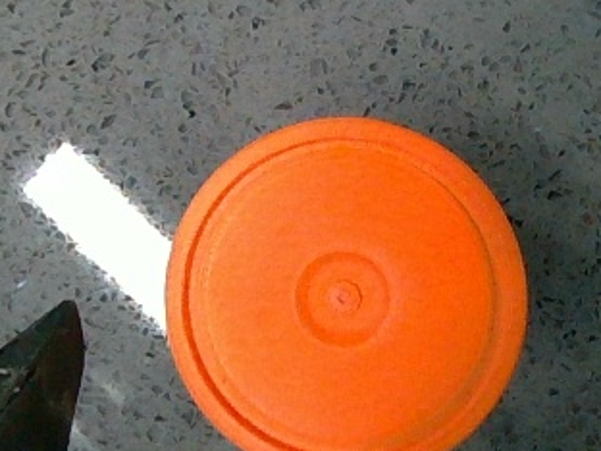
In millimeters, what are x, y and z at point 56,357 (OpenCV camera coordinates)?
(-28, 15, 91)

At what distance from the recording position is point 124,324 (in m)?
0.18

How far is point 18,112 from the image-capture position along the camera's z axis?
0.18 metres

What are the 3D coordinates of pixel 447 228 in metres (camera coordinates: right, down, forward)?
(0.018, 0.000, 0.094)

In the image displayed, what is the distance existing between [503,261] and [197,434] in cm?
10.4

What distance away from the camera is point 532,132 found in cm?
17.0

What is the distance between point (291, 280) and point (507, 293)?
26 millimetres

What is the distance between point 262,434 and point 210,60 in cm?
10.1

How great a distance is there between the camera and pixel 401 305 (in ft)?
0.31

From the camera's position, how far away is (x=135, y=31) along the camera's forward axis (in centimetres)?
17.5

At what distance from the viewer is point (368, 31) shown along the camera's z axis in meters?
0.17

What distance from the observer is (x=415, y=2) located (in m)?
0.17

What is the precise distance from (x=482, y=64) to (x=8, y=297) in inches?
4.73

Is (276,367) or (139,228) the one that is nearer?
(276,367)

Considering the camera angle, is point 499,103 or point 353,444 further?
point 499,103

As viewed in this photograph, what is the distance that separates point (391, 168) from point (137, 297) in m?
0.10

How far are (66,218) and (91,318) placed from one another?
23 millimetres

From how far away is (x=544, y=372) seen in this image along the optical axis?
0.17 meters

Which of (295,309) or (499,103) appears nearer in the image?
(295,309)

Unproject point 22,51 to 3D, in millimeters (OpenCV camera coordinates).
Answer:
(-65, -41, 177)

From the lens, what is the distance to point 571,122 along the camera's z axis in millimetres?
169
